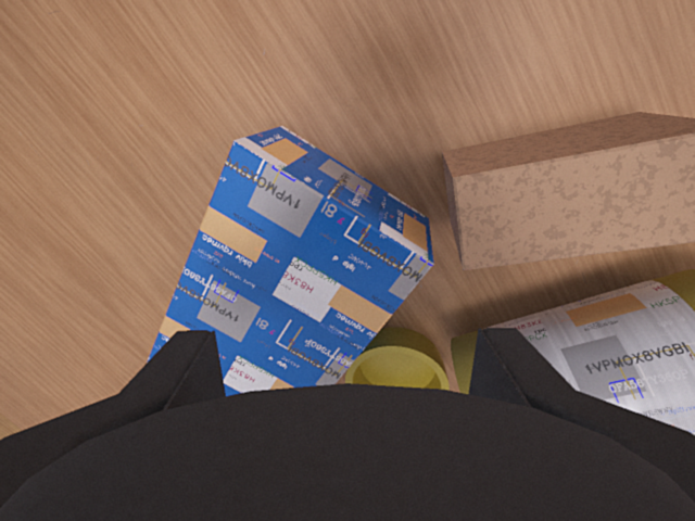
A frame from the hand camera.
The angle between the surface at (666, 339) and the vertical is 29 deg.
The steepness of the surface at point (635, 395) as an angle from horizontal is 32 deg.
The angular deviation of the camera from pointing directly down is 28 deg.
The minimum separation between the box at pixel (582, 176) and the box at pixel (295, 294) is 0.009 m.
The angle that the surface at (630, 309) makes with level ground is 85 deg.
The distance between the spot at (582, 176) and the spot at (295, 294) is 0.100 m.
